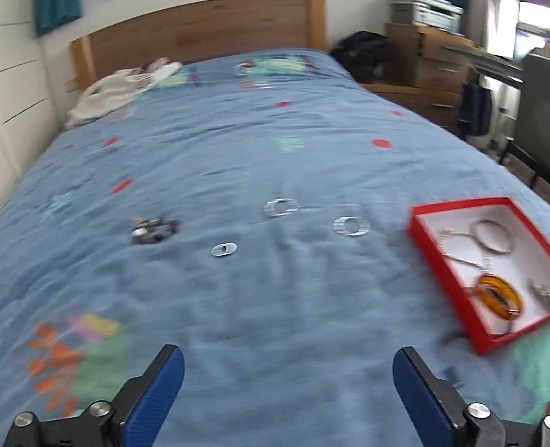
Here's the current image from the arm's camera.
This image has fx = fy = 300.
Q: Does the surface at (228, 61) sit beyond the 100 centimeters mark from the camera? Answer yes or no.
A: Yes
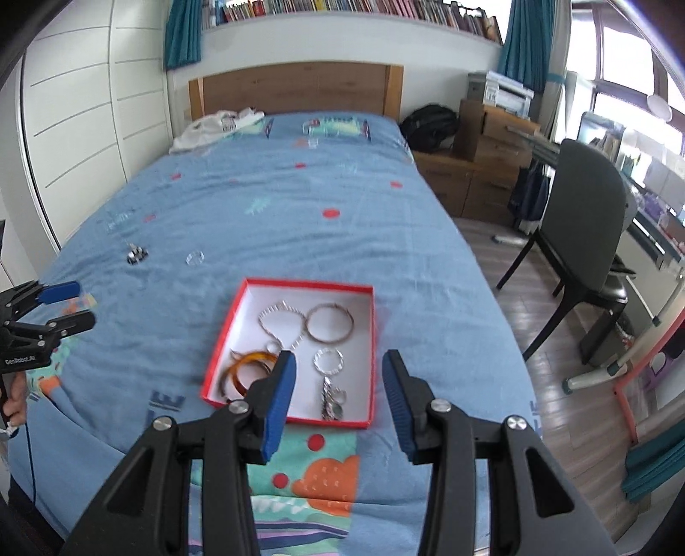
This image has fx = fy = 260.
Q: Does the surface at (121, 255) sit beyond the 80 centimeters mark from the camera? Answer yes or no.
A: No
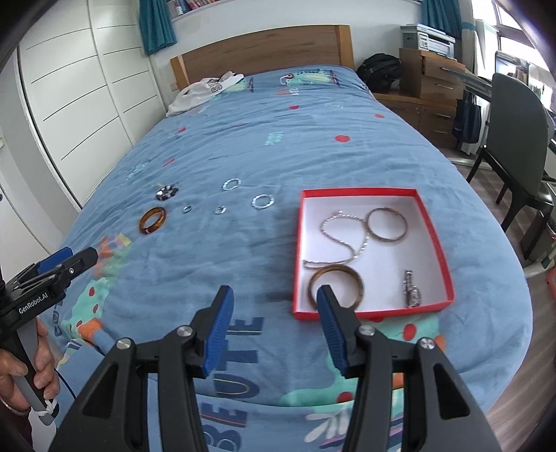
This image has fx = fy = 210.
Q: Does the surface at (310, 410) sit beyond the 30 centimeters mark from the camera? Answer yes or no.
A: No
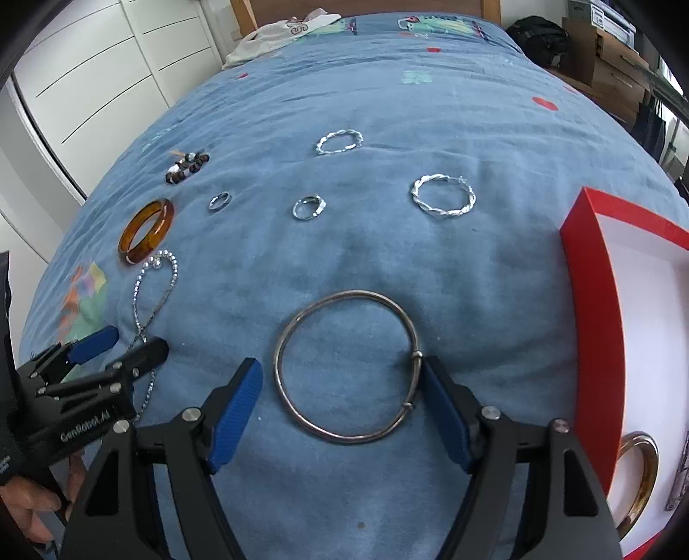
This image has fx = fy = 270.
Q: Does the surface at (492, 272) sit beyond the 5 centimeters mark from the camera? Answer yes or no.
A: Yes
